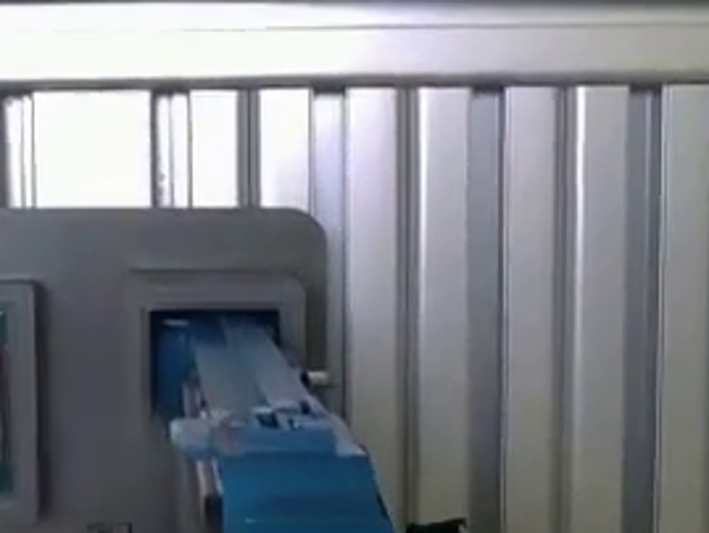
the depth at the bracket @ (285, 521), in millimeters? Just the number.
113
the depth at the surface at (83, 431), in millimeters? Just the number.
250
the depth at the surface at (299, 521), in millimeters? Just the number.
113
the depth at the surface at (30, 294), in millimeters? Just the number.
239
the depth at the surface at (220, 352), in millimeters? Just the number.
198
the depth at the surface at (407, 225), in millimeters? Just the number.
269
